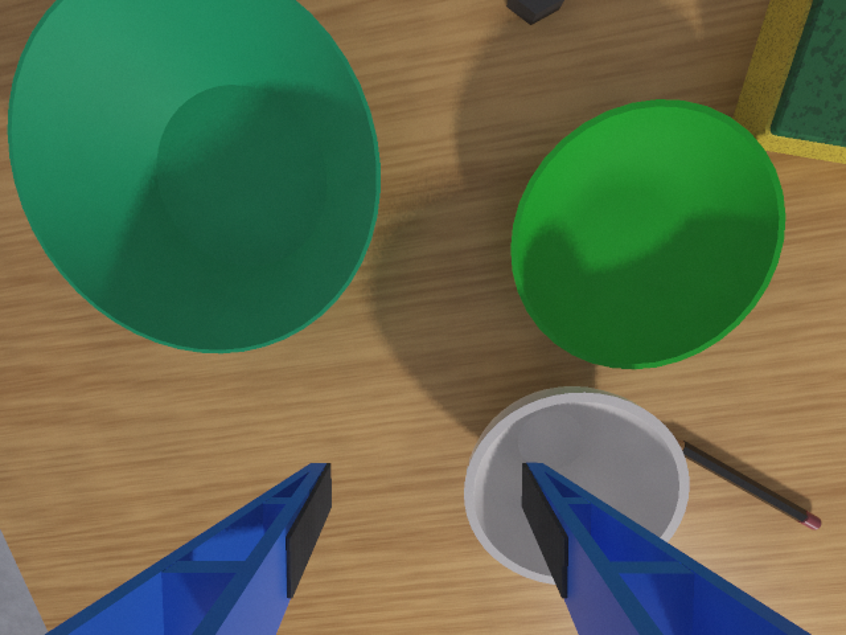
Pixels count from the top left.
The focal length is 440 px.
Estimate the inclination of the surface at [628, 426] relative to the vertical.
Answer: roughly 30°
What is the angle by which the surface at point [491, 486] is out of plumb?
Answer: roughly 31°
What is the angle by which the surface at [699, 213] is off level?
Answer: roughly 26°
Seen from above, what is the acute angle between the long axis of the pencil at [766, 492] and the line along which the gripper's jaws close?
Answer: roughly 30°
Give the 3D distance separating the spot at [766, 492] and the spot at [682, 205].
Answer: roughly 182mm
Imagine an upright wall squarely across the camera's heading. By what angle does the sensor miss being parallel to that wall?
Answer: roughly 75°
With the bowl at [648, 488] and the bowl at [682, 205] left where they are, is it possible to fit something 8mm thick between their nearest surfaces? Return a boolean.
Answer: true
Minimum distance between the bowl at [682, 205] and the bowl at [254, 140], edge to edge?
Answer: roughly 66mm
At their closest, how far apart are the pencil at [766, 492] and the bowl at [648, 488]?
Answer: roughly 28mm
